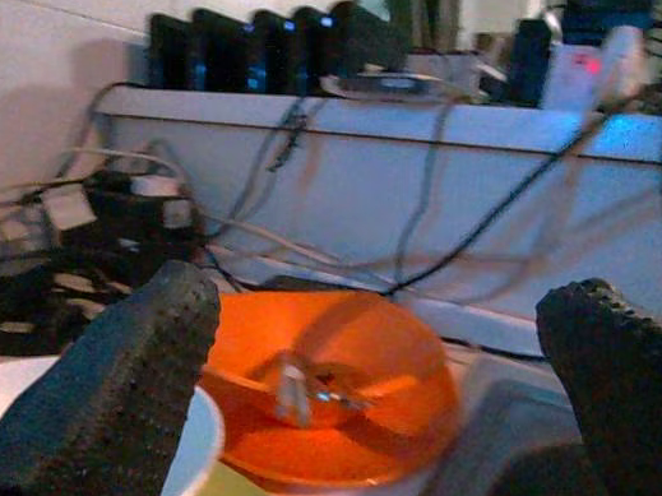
Looking at the spot at (107,123) and the spot at (427,217), what sits nearer the lens is the spot at (427,217).
The spot at (190,19) and the spot at (107,123) are twenty centimetres apart.
A string stretched from the spot at (427,217) to the spot at (157,394) would measure forty-five centimetres.
Of the spot at (393,102) and the spot at (157,394), the one with the larger depth is the spot at (393,102).
Between the spot at (447,129) and the spot at (190,19), the one closer to the camera is the spot at (447,129).
The spot at (545,304) appears at a camera distance of ten centimetres.
Measured point to point, the spot at (447,129) and the spot at (545,304) are thirty-nine centimetres apart.
